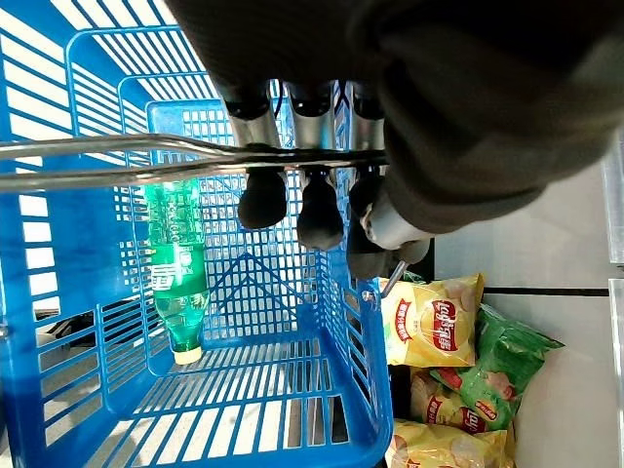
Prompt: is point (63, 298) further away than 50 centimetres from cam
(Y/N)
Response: N

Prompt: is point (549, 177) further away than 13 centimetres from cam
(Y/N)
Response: N

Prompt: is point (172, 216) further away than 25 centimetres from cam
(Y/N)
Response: Y

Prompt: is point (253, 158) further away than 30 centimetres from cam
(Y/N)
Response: N

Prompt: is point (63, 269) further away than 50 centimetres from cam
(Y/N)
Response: N

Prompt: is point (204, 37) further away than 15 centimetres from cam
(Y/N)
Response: N

